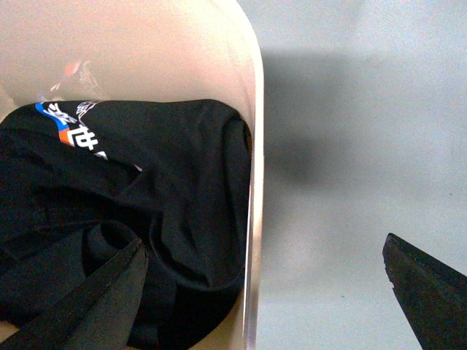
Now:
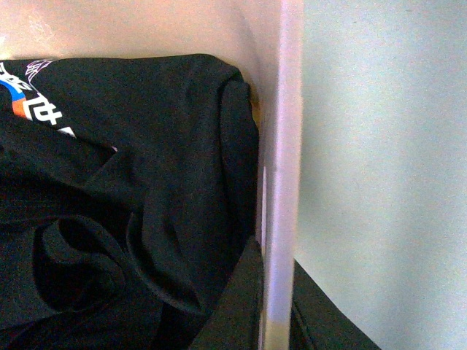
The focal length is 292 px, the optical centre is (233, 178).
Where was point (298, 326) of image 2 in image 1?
on the gripper
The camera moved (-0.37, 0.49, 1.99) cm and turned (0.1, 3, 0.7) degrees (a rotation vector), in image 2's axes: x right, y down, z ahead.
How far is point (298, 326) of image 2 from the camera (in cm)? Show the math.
In image 1: it moves with the camera, so can't triangulate
Depth by eye ~ 6.7 cm
